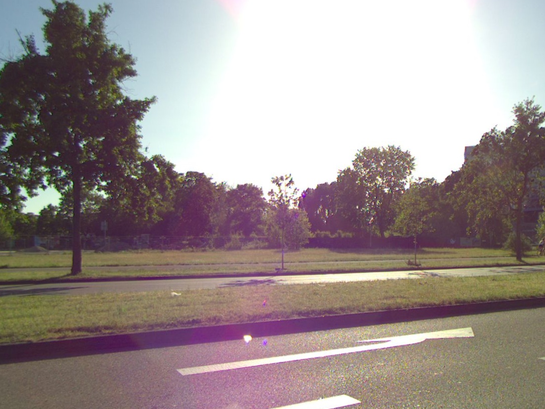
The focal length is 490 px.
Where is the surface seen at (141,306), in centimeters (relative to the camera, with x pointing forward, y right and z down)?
(789, -210, 159)

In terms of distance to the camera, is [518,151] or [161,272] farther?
[518,151]

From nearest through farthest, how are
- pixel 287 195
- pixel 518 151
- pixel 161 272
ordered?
pixel 161 272, pixel 287 195, pixel 518 151

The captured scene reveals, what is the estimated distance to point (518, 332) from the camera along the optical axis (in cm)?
716

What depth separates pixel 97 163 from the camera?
22295mm

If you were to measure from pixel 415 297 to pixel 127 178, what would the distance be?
15.8 meters

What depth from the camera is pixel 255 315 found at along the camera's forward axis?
7.58m

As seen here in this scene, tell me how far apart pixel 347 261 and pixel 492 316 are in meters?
21.5

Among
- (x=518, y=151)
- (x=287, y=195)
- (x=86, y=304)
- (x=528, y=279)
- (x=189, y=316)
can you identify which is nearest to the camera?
(x=189, y=316)

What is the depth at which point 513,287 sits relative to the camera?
11.3 meters

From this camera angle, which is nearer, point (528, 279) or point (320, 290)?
point (320, 290)

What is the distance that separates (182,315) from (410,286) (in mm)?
5896

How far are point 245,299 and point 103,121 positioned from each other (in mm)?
12856

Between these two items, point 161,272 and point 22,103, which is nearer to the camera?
point 22,103

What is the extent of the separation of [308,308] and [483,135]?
29156 mm

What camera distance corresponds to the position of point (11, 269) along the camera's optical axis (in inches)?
853

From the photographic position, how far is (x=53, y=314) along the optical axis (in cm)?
726

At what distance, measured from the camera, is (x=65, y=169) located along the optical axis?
22862 millimetres

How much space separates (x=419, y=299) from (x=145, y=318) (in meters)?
5.18

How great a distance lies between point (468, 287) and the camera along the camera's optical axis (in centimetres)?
1098

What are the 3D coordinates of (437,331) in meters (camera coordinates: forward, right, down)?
(7.25, 2.49, 1.85)

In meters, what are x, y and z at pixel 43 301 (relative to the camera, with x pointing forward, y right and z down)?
(8.68, -4.02, 1.64)

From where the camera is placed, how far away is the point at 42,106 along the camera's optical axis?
19351mm
